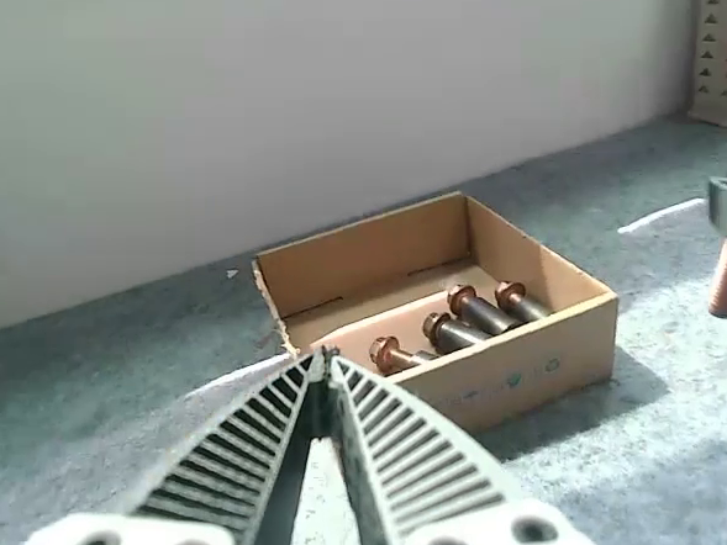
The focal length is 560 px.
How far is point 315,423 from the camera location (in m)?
0.11

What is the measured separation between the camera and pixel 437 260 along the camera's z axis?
0.41 meters

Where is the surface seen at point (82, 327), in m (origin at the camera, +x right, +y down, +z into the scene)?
(-0.210, 0.041, 0.418)

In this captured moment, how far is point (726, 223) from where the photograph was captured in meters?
0.14

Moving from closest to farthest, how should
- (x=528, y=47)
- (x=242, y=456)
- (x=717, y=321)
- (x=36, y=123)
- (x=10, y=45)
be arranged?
(x=242, y=456)
(x=717, y=321)
(x=10, y=45)
(x=36, y=123)
(x=528, y=47)

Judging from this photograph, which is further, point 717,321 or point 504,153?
point 504,153

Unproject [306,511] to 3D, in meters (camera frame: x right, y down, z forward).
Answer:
(-0.026, 0.108, 0.252)

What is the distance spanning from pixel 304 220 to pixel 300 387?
389mm

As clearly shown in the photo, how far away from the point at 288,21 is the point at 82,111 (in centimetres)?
15.8

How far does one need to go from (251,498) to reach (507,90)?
1.604 ft

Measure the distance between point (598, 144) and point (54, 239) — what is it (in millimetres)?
491

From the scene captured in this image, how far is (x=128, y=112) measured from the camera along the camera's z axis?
398 mm

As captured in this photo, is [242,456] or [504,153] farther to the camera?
[504,153]

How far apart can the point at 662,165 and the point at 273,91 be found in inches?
13.42

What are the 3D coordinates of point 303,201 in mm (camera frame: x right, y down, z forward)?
(-52, -61, 480)

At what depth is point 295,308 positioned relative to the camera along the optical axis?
38.1 centimetres

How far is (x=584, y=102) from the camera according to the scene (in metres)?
0.54

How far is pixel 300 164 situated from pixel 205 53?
0.363 ft

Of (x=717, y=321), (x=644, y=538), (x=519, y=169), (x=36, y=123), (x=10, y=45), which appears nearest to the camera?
(x=644, y=538)

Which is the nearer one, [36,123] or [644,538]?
[644,538]

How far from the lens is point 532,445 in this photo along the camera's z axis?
26.3cm

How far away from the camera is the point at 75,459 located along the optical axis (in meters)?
0.30

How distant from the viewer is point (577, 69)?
1.706ft
